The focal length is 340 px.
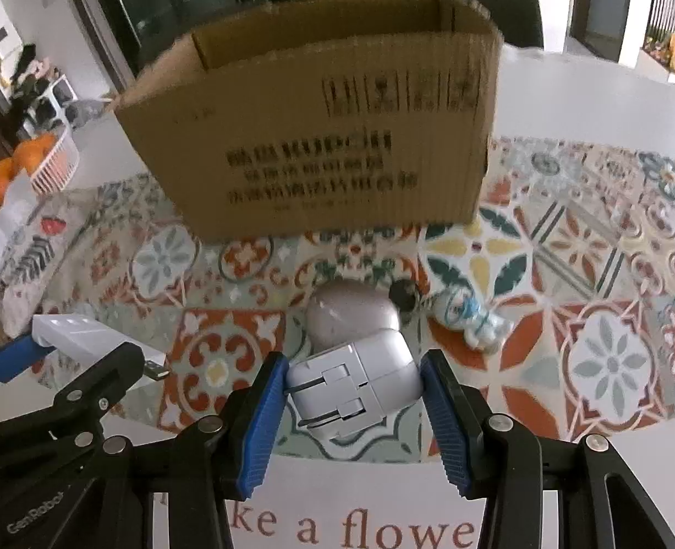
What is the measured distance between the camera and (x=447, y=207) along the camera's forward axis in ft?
0.758

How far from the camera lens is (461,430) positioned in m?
0.072

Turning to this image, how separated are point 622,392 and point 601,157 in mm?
250

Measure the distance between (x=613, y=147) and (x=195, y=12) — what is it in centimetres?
168.5

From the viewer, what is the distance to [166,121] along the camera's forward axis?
171 mm

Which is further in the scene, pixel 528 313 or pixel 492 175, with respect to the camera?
pixel 492 175

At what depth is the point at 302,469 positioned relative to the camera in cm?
17.9

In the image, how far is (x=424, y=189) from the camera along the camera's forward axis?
0.710ft

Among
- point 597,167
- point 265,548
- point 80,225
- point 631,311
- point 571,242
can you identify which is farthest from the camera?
point 80,225

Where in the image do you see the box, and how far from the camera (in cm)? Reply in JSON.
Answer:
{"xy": [321, 135], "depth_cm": 18.3}

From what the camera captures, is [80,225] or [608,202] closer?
[608,202]

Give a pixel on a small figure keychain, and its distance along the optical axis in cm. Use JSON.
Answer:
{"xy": [470, 320], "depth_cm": 18.8}

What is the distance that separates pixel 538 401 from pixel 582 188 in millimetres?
205

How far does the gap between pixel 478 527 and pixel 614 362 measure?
14.0 centimetres

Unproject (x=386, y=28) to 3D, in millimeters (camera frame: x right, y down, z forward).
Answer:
(40, -212, 234)

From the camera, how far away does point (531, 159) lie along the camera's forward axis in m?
0.278

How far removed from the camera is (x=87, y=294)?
29.2 cm

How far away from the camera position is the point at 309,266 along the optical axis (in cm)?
25.6

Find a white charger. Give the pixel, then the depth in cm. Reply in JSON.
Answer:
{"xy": [354, 389], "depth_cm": 10.1}

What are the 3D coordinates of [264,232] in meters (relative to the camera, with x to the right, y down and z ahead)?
(-0.059, -0.034, 0.269)
